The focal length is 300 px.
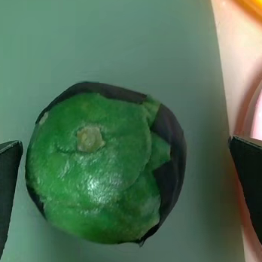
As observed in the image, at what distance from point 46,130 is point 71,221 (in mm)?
30

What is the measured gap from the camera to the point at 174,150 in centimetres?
10.2

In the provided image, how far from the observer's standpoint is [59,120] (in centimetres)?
9.4

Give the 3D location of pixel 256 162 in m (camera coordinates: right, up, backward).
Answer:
(0.036, -0.009, -0.092)

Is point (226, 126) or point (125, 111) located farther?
point (226, 126)

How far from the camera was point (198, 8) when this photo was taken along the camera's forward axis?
0.197 metres

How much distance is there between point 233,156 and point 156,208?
32mm

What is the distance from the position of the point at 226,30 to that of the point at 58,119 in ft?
0.509

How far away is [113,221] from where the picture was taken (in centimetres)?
9.0

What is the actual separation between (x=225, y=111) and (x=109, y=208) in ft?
0.406

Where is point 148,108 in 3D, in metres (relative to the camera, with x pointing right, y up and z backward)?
(0.006, 0.008, -0.101)

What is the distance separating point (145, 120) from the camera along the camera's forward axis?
98 mm

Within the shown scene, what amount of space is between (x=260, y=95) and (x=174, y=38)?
2.65 inches

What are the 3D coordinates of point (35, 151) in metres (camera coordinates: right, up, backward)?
(-0.031, -0.007, -0.094)

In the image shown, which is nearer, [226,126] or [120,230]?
[120,230]

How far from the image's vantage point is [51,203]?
91 millimetres

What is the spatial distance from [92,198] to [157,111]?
1.43 inches

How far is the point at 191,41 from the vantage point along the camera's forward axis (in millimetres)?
189

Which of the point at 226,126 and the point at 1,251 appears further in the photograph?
the point at 226,126

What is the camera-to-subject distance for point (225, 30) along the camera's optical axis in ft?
0.671

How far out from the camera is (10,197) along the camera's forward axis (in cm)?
8.7
